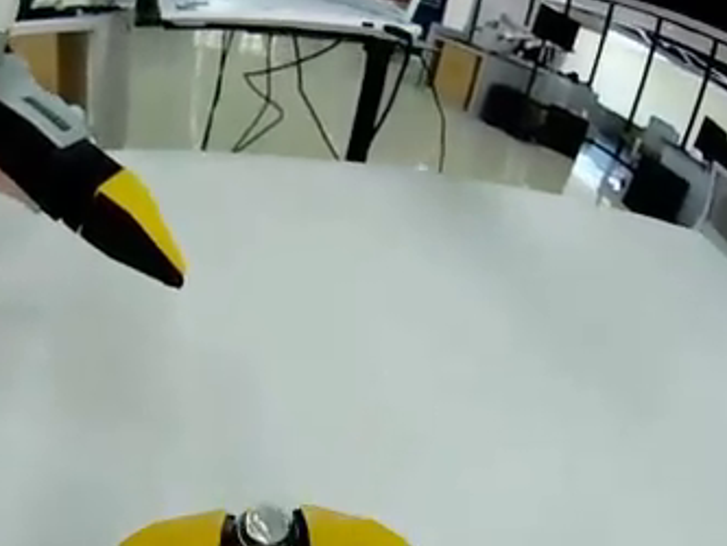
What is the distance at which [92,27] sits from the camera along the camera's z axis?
145.7cm

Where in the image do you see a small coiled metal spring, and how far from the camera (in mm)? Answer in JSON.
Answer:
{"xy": [260, 544], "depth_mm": 103}

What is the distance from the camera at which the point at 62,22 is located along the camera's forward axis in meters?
1.32

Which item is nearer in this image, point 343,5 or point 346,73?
point 343,5

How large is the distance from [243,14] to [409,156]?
2788 mm

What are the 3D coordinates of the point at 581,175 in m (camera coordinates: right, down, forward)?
(2.226, -0.979, 4.215)

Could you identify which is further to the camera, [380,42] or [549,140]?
[549,140]

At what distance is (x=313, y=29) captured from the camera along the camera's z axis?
16.28 inches

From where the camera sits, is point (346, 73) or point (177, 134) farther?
point (346, 73)

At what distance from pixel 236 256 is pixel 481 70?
4823mm

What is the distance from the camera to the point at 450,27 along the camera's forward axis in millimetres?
4794

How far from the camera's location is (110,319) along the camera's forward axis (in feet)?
0.71

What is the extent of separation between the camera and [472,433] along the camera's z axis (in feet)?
0.72

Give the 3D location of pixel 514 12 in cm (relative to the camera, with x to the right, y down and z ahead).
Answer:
(203.1, -316.1, 485.5)

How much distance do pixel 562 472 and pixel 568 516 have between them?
27 millimetres

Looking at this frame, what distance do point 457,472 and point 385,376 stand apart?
0.210 feet

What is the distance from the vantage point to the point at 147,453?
0.528ft

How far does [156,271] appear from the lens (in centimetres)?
15.3
